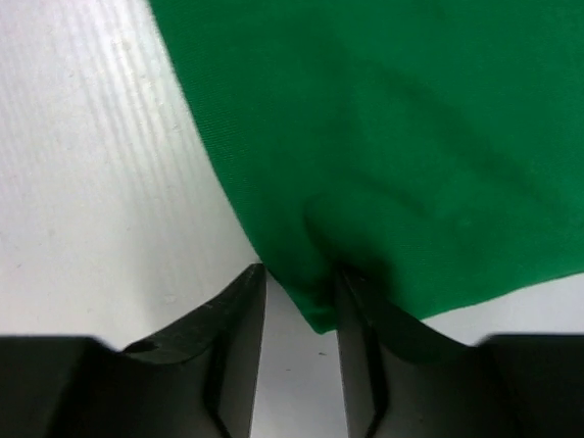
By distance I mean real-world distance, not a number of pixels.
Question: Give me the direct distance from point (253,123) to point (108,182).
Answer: 0.055 m

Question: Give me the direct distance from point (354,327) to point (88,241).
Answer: 0.103 m

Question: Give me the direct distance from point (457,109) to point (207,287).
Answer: 0.109 m

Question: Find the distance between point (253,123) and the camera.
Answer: 0.134 m

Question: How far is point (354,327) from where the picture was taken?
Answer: 0.095 m

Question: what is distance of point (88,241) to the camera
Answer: 0.146 m

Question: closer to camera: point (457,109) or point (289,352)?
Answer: point (457,109)

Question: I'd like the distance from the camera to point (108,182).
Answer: 0.141 m

